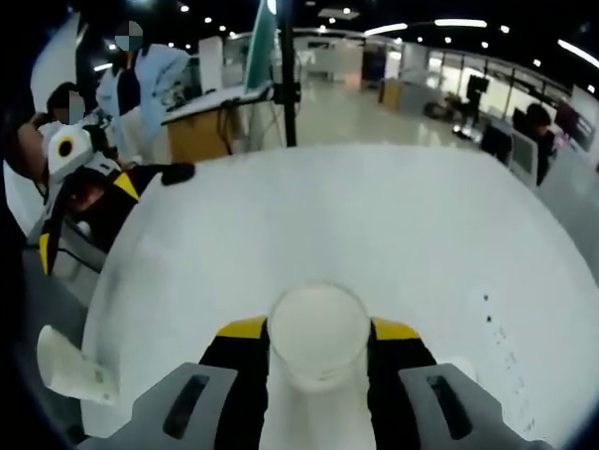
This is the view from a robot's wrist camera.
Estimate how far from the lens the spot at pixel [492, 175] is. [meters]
0.442m
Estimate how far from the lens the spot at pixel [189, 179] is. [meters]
0.435m
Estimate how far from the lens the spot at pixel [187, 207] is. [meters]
0.355m
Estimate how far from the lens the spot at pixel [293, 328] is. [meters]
0.090m
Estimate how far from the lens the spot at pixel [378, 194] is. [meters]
0.356m
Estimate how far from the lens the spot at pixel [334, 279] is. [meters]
0.237m
